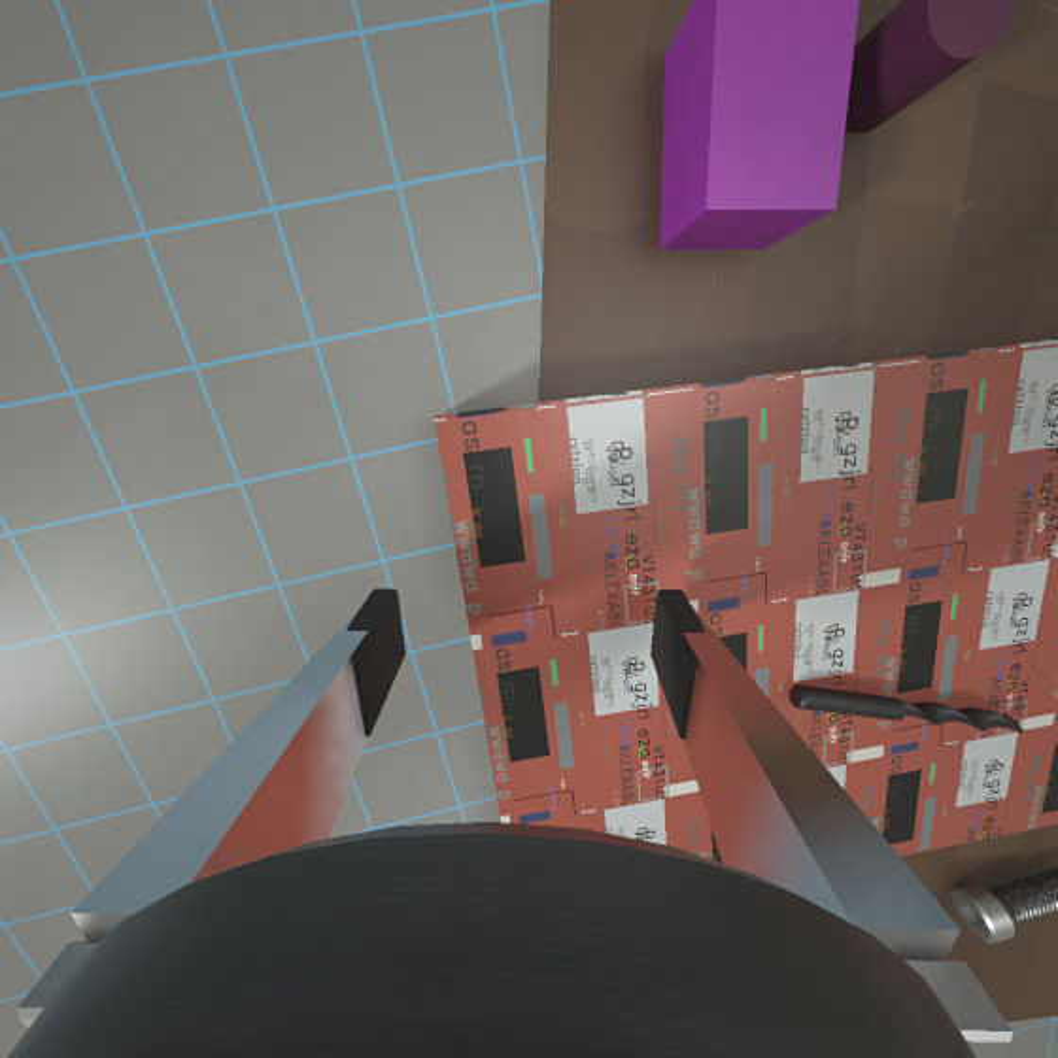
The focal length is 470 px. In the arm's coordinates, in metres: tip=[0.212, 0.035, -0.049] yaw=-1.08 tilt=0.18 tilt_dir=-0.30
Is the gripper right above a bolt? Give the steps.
Bolt: at (1006, 904)
Going straight down, the gripper lands at: (525, 615)
Error right in the image ~ 0.199 m
Error up in the image ~ -0.144 m
Image right, in the arm's axes = (cos(yaw), sin(yaw)) = (cos(-1.08), sin(-1.08)) = (0.471, -0.882)
Image up, in the arm's axes = (-sin(yaw), cos(yaw)) = (0.882, 0.471)
Move = error right * image right + error up * image up = 0.199 * (0.471, -0.882) + (-0.144) * (0.882, 0.471) = (-0.033, -0.243) m
Goal = tip + move = (0.212, 0.035) + (-0.033, -0.243) = (0.179, -0.208) m
Distance to move = sqrt((-0.033)**2 + (-0.243)**2) = 0.245 m
Lined up (within 0.02 m)? 0.245 >= 0.02, so no
